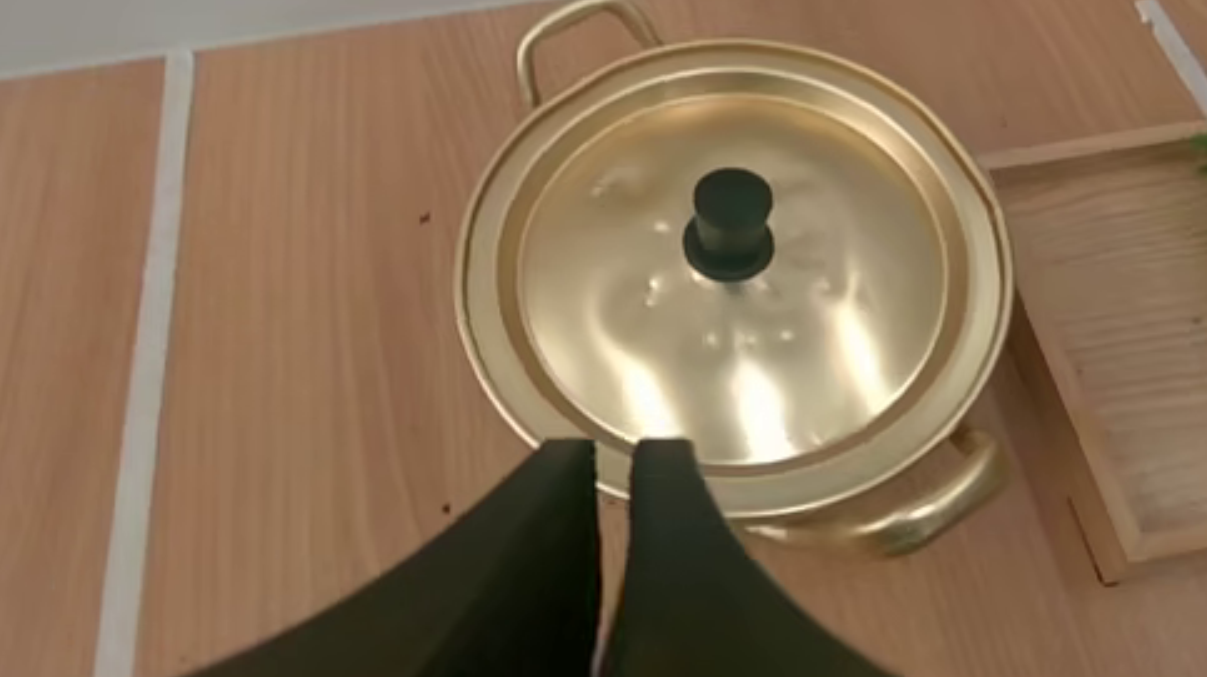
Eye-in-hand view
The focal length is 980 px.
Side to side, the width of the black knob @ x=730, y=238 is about 0.02 metres.
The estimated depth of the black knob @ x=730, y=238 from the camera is 0.28 metres.
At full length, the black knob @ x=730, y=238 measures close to 0.03 metres.
